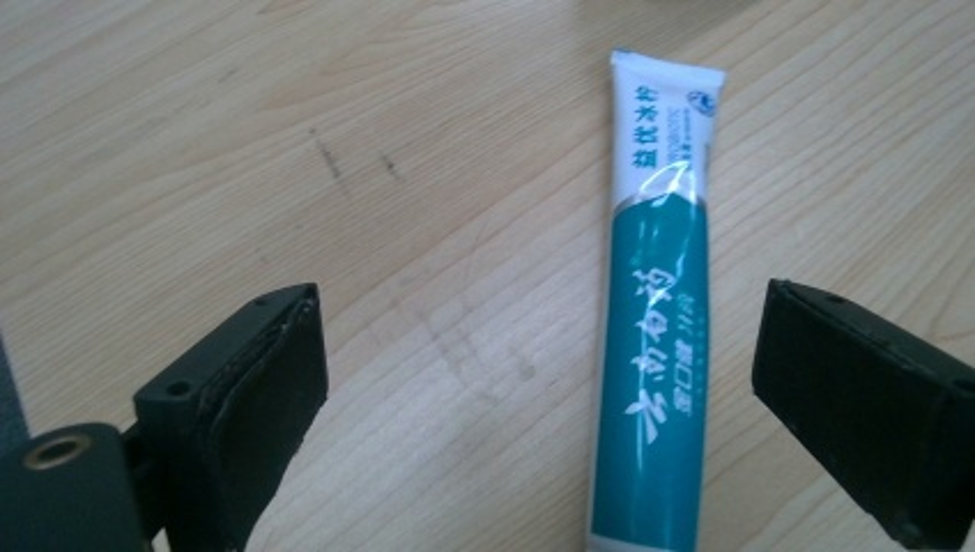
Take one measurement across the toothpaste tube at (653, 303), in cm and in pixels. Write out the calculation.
True size: about 3.0 cm
Edges: (607, 301), (706, 306)
Size in pixels = sqrt((706 - 607)^2 + (306 - 301)^2) = 99 px
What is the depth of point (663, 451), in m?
0.137
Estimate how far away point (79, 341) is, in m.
0.196
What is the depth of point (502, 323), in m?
0.181
